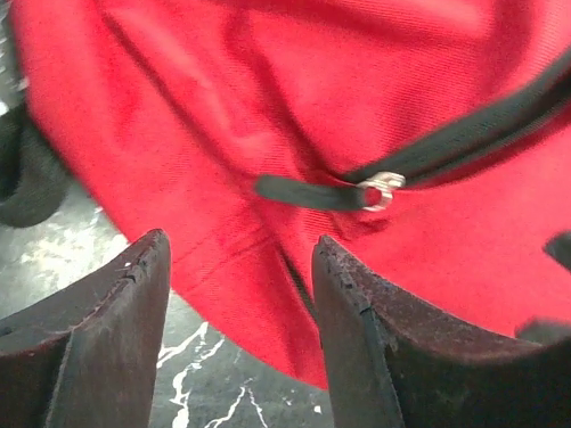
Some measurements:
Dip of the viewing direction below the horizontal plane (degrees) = 57
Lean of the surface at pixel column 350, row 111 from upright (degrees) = 42
